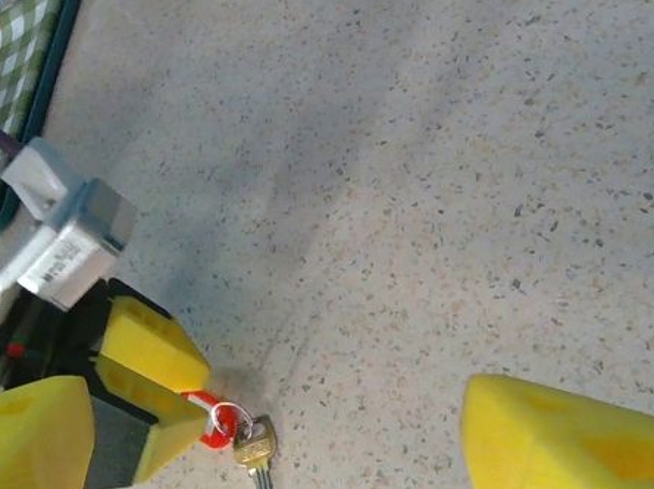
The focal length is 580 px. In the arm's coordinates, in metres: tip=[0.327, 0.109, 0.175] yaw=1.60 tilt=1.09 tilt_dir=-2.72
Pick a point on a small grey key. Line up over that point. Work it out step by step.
Small grey key: at (256, 442)
Going straight down, the gripper lands at: (542, 455)
Gap right in the image ≈ -0.132 m
Gap up in the image ≈ 0.012 m
Image right, in the arm's axes = (cos(yaw), sin(yaw)) = (cos(1.60), sin(1.60)) = (-0.029, 1.000)
Image up, in the arm's axes = (-sin(yaw), cos(yaw)) = (-1.000, -0.029)
Move = gap right · image right + gap up · image up = -0.132 · (-0.029, 1.000) + 0.012 · (-1.000, -0.029) = (-0.008, -0.132) m
Goal = tip + move = (0.327, 0.109) + (-0.008, -0.132) = (0.319, -0.023) m
Length of the move = √((-0.008)² + (-0.132)²) = 0.132 m
Lined up before the move (within 0.02 m)? 0.132 ≥ 0.02, so no
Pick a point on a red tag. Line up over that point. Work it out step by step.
Red tag: at (227, 416)
Going straight down, the gripper lands at: (542, 455)
Gap right in the image ≈ -0.150 m
Gap up in the image ≈ 0.025 m
Image right, in the arm's axes = (cos(yaw), sin(yaw)) = (cos(1.60), sin(1.60)) = (-0.029, 1.000)
Image up, in the arm's axes = (-sin(yaw), cos(yaw)) = (-1.000, -0.029)
Move = gap right · image right + gap up · image up = -0.150 · (-0.029, 1.000) + 0.025 · (-1.000, -0.029) = (-0.021, -0.151) m
Goal = tip + move = (0.327, 0.109) + (-0.021, -0.151) = (0.306, -0.042) m
Length of the move = √((-0.021)² + (-0.151)²) = 0.152 m
Lined up before the move (within 0.02 m)? 0.152 ≥ 0.02, so no
